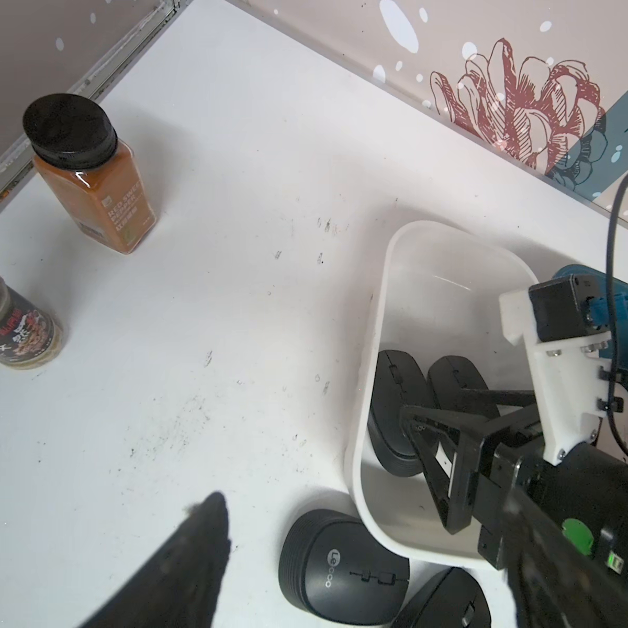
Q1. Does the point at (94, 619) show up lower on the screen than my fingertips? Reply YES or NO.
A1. YES

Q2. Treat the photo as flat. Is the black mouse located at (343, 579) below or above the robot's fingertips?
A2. below

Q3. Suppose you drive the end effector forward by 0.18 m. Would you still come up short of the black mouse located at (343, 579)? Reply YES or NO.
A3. NO

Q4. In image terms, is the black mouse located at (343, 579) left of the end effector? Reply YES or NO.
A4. YES

